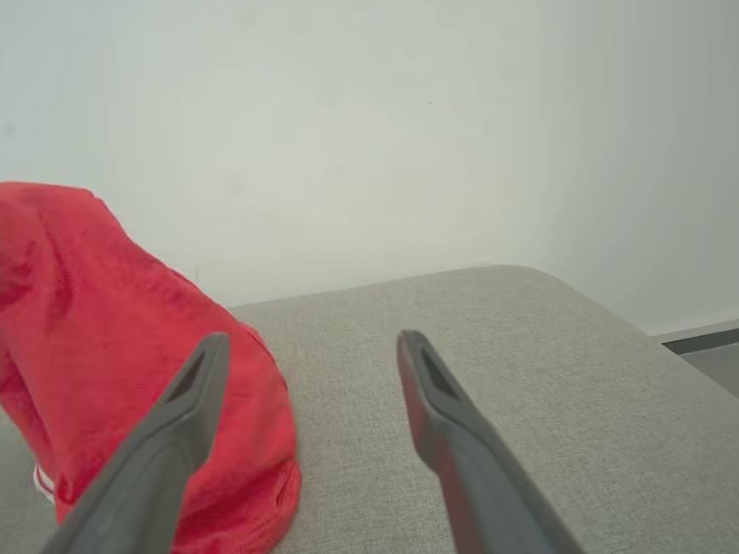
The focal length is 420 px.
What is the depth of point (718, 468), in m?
0.246
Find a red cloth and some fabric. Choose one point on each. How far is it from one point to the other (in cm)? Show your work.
Red cloth: at (101, 319), depth ≈ 23.1 cm
Fabric: at (717, 521), depth ≈ 21.9 cm
Offset in the image plane ≈ 36.1 cm
Depth offset = 23.1 − 21.9 = 1.2 cm
Straight-line distance = √(offset in the image plane² + depth offset²) = √(36.1² + 1.2²) = 36.1 cm
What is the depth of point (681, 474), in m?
0.245
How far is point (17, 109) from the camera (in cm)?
53.5
